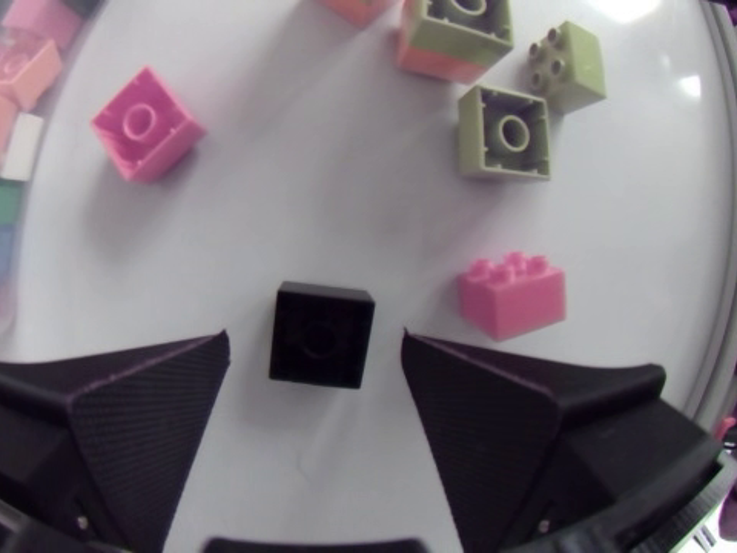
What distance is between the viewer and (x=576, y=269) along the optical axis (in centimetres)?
14.7

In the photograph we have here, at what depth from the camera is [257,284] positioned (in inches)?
5.01

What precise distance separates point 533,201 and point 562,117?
0.047 m

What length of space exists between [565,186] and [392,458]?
0.148 m

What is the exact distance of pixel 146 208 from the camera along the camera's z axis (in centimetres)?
11.6

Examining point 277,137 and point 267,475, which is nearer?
point 277,137

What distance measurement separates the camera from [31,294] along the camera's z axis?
0.365 ft

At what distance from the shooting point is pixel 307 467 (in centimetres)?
14.4

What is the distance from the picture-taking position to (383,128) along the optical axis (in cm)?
12.4

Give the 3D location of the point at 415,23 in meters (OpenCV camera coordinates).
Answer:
(0.018, -0.076, 0.086)

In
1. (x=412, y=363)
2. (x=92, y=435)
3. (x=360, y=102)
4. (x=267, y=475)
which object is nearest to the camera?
(x=92, y=435)

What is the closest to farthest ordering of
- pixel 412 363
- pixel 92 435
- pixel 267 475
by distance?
1. pixel 92 435
2. pixel 412 363
3. pixel 267 475

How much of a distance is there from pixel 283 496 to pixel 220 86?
0.190 metres

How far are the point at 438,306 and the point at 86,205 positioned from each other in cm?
15.6

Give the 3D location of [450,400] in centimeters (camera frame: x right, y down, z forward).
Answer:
(2.0, 3.0, 7.9)

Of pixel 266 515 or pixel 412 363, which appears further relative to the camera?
pixel 266 515

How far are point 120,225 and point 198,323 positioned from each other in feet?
0.174

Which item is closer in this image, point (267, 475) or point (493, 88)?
point (493, 88)

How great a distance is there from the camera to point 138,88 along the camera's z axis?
0.291ft

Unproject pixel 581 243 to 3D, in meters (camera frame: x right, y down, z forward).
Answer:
(0.104, -0.014, 0.146)

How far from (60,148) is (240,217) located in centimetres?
9.8

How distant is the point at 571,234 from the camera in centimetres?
14.4

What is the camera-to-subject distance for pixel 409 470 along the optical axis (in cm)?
15.2
